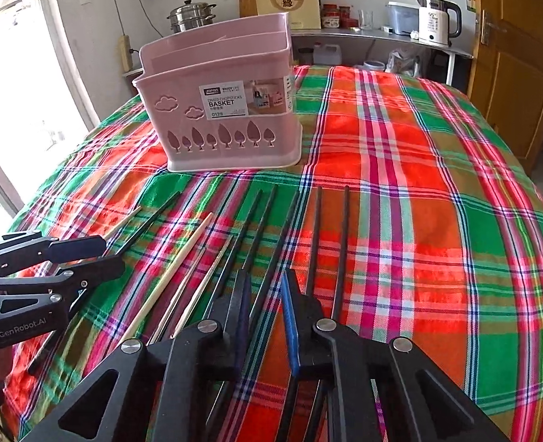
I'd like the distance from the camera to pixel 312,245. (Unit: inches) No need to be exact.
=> 7 in
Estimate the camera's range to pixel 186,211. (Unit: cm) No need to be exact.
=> 21 cm
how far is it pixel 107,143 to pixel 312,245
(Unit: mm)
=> 380 mm
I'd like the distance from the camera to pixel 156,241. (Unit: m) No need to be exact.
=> 0.19 m
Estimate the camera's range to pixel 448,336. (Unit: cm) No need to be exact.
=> 11 cm
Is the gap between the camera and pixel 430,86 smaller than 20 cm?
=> no
